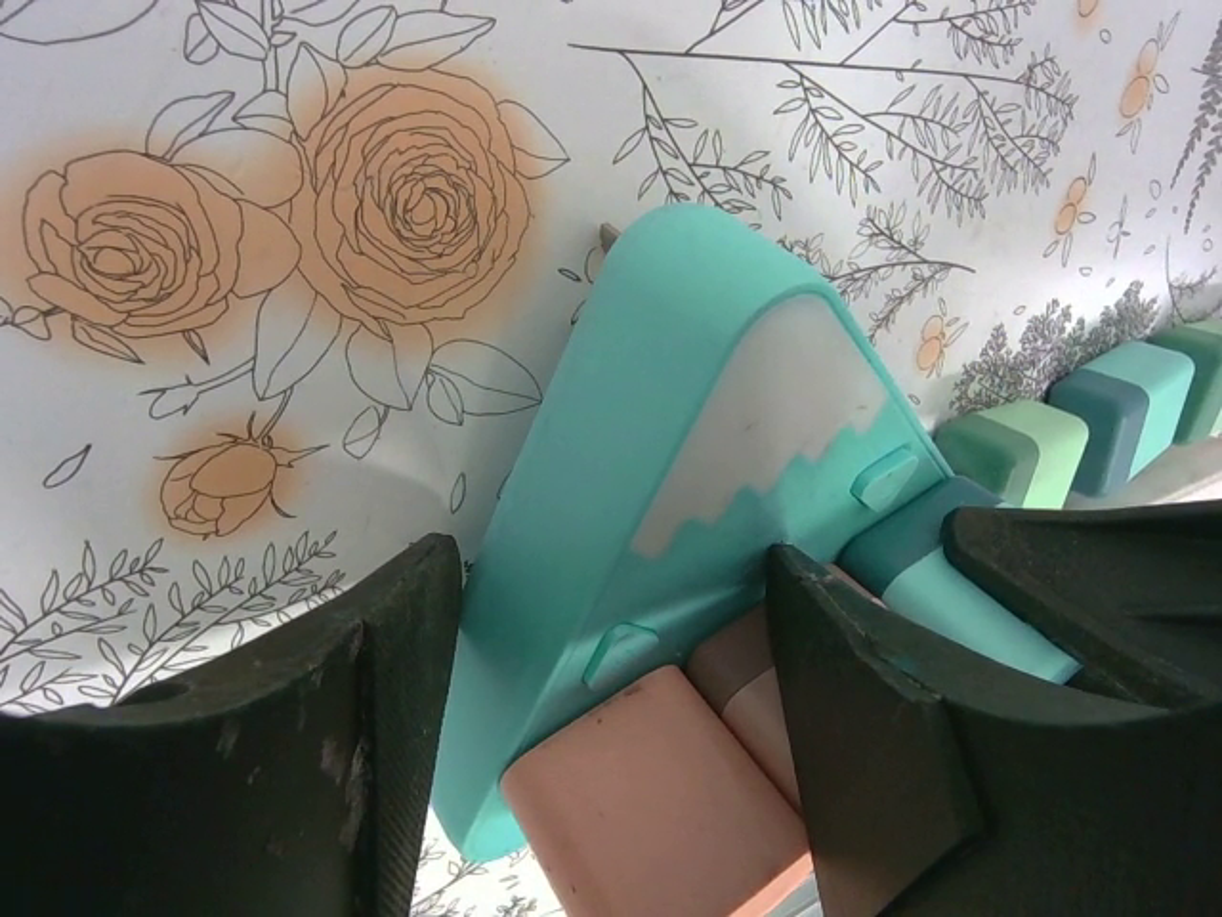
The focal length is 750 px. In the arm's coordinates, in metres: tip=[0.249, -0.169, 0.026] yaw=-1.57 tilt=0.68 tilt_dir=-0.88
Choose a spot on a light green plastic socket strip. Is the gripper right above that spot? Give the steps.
Light green plastic socket strip: pixel (650, 344)
Where the gripper would land: (609, 554)
Offset right in the image ≈ -0.003 m
Offset up in the image ≈ 0.048 m
Image right, in the arm's axes = (cos(yaw), sin(yaw)) = (cos(-1.57), sin(-1.57)) = (0.001, -1.000)
Image up, in the arm's axes = (-sin(yaw), cos(yaw)) = (1.000, 0.001)
Move = offset right × image right + offset up × image up = -0.003 × (0.001, -1.000) + 0.048 × (1.000, 0.001) = (0.048, 0.003) m
New position = tip + move = (0.249, -0.169) + (0.048, 0.003) = (0.297, -0.166) m
Length of the move = √(0.048² + 0.003²) = 0.048 m
Lined up (within 0.02 m)? 0.048 ≥ 0.02, so no
